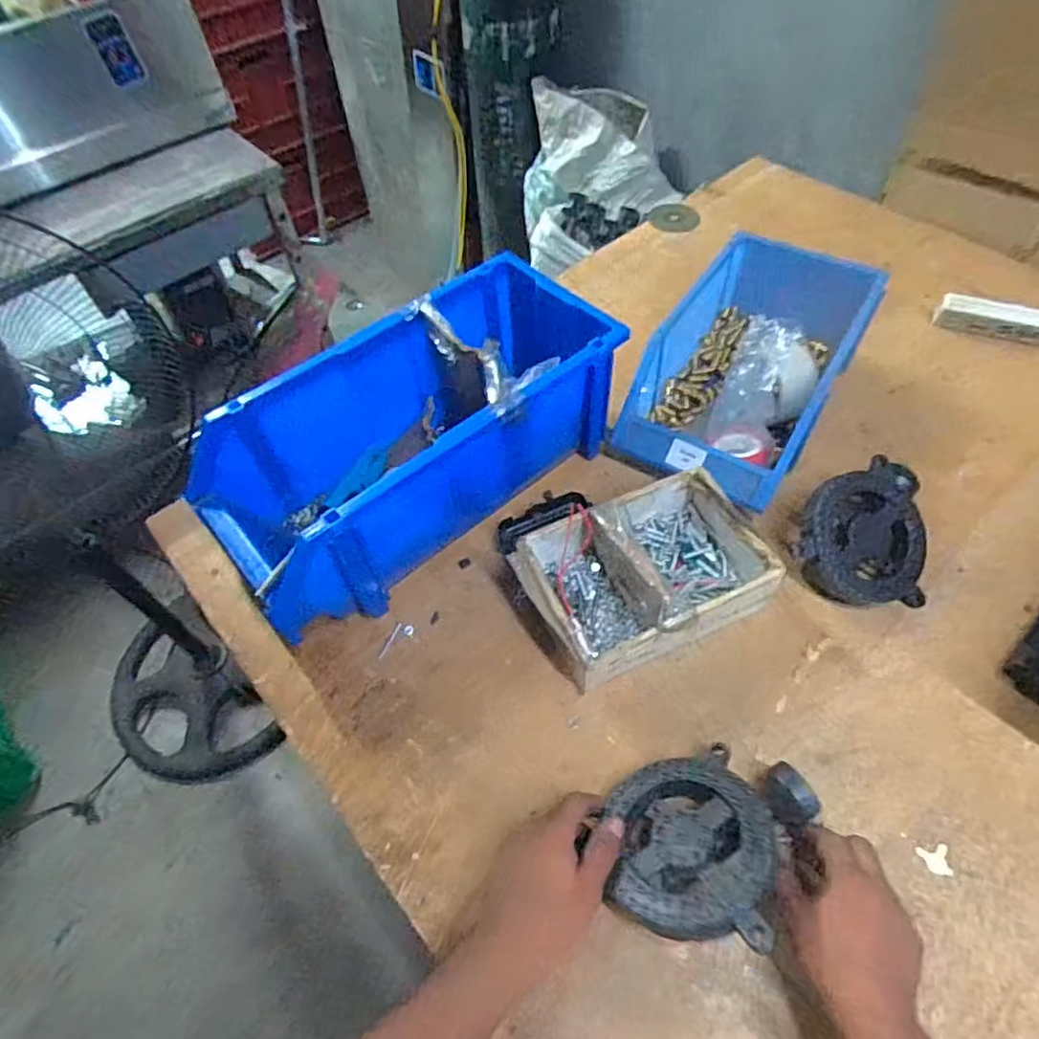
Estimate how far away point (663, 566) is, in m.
0.582
